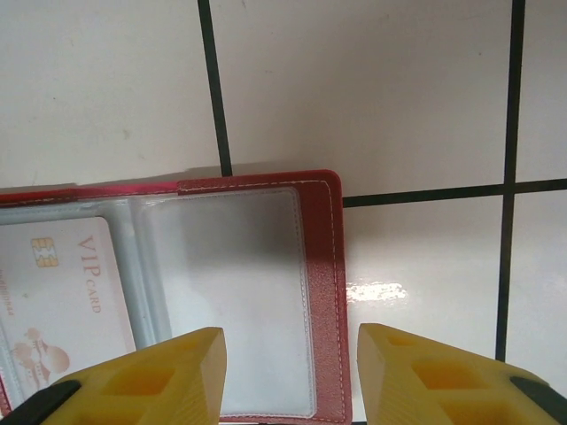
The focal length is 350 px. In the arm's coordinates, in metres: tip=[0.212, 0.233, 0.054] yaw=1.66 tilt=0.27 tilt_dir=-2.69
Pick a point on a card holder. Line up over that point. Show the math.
Card holder: pixel (239, 254)
Spot straight below the gripper: (299, 289)
Gap right in the picture ~ -0.022 m
Gap up in the picture ~ 0.013 m
Picture right, in the arm's axes = (cos(yaw), sin(yaw)) = (cos(1.66), sin(1.66)) = (-0.089, 0.996)
Picture up, in the arm's axes = (-sin(yaw), cos(yaw)) = (-0.996, -0.089)
Move = gap right * picture right + gap up * picture up = -0.022 * (-0.089, 0.996) + 0.013 * (-0.996, -0.089) = (-0.011, -0.023) m
New position = tip + move = (0.212, 0.233) + (-0.011, -0.023) = (0.201, 0.210) m
Length of the move = sqrt((-0.011)**2 + (-0.023)**2) = 0.025 m
Lined up already (within 0.02 m)? 0.025 >= 0.02, so no
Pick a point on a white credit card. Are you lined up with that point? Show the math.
White credit card: pixel (64, 314)
Spot straight below the gripper: (299, 289)
Gap right in the picture ~ -0.094 m
Gap up in the picture ~ -0.012 m
Picture right, in the arm's axes = (cos(yaw), sin(yaw)) = (cos(1.66), sin(1.66)) = (-0.089, 0.996)
Picture up, in the arm's axes = (-sin(yaw), cos(yaw)) = (-0.996, -0.089)
Move = gap right * picture right + gap up * picture up = -0.094 * (-0.089, 0.996) + (-0.012) * (-0.996, -0.089) = (0.020, -0.093) m
New position = tip + move = (0.212, 0.233) + (0.020, -0.093) = (0.232, 0.140) m
Length of the move = sqrt(0.020**2 + (-0.093)**2) = 0.095 m
Lined up (within 0.02 m)? 0.095 >= 0.02, so no
